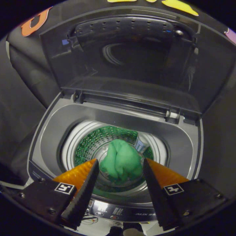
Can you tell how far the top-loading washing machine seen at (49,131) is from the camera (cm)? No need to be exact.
Roughly 20 cm

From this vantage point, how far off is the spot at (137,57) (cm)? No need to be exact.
Roughly 16 cm

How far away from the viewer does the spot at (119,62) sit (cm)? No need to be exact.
Roughly 18 cm

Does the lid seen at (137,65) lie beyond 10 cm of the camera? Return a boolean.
True

